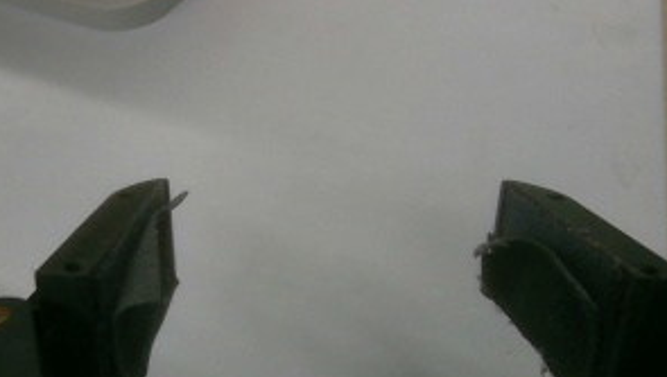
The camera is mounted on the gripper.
[INFO] 3D dist the spot at (609, 129) to the spot at (288, 303): 0.137 meters.
[INFO] range offset the spot at (609, 129) behind the spot at (437, 238): 0.032 meters.
[INFO] Euclidean the spot at (290, 129)–the spot at (100, 132): 0.075 meters.
